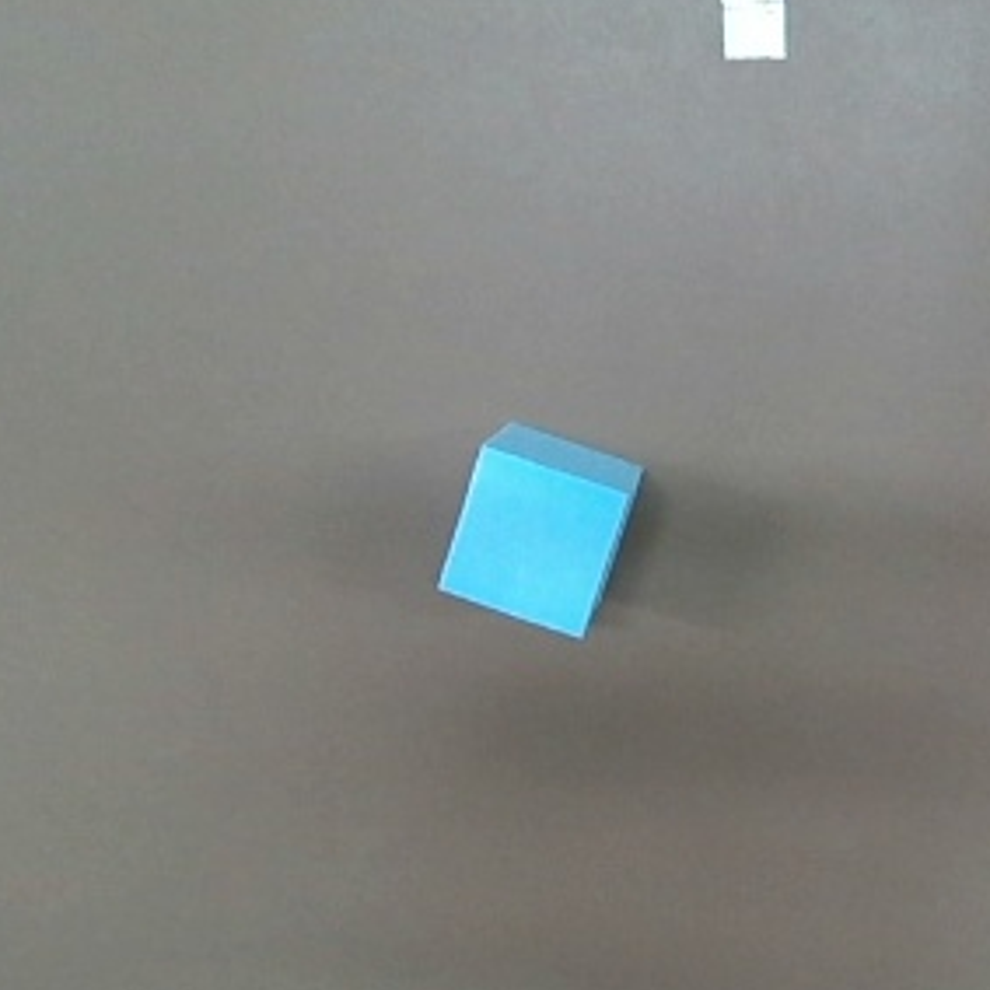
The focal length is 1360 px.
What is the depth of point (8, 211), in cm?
55.0
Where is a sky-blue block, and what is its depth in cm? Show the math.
Location: (550, 501)
Edges: (466, 503), (612, 552)
Apparent size = √((612 - 466)² + (552 - 503)²) = 154 px
Physical size ≈ 5.8 cm
Distance = focal length · physical size / apparent size = 1360 · 5.8 / 154 = 51.2 cm
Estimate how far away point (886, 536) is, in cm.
56.5
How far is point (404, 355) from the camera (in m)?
0.557
